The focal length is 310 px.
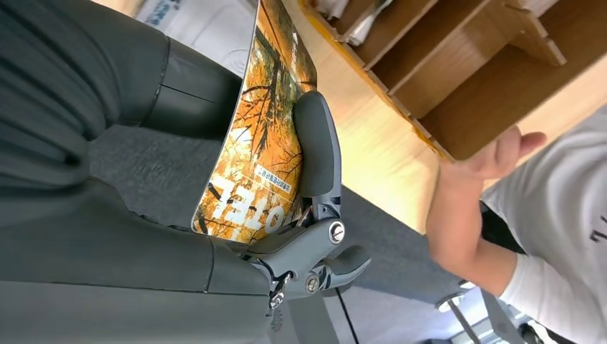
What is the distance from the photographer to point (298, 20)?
11.26 inches

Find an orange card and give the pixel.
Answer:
[258, 143]

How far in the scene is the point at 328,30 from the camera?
0.22m

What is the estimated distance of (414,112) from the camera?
292 millimetres
